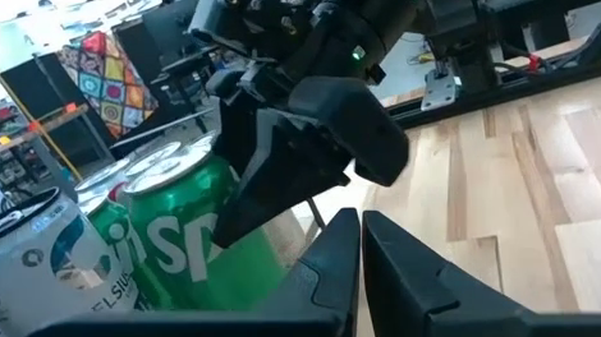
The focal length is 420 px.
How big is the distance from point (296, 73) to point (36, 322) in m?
0.18

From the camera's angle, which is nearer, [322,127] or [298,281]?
[298,281]

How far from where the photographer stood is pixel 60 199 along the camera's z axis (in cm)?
20.8

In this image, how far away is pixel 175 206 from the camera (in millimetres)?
228

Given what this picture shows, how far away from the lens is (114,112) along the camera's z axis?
15.721 feet

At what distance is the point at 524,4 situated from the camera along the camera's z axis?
755 millimetres

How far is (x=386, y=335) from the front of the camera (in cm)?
8.0

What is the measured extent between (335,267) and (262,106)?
0.22 m

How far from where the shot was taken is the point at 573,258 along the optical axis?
28.6cm

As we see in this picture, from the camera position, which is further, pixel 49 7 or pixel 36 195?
pixel 49 7

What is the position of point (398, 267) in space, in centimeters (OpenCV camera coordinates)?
(1.7, 1.7, 7.1)

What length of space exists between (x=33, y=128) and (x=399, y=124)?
3912 millimetres

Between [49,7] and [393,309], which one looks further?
[49,7]

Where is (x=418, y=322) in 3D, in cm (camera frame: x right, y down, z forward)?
(1.8, 2.3, 6.1)

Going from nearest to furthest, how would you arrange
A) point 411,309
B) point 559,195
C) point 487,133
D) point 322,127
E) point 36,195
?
point 411,309, point 322,127, point 36,195, point 559,195, point 487,133

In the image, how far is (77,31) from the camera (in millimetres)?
4531

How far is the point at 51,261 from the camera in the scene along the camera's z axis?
19.4 centimetres

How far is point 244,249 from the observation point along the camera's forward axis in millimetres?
257

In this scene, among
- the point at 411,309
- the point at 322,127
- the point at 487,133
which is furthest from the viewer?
the point at 487,133

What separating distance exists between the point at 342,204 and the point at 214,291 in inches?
10.90

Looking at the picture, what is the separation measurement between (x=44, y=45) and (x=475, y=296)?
5.33 m

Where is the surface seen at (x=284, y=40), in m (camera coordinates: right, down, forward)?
(-0.009, -0.072, 0.231)

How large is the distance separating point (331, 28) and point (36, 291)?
201 mm
